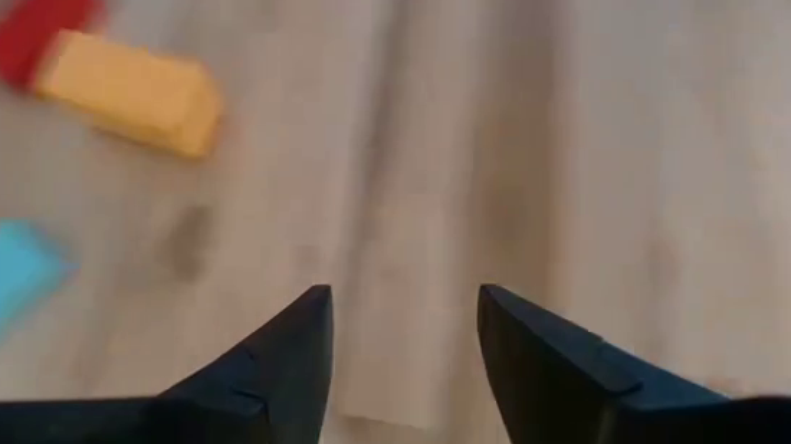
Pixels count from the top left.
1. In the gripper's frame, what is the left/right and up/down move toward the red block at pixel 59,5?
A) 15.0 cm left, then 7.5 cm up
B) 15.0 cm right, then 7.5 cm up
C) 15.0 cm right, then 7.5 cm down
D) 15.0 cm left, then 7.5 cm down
A)
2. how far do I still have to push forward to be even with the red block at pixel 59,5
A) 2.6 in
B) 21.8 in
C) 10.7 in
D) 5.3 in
D)
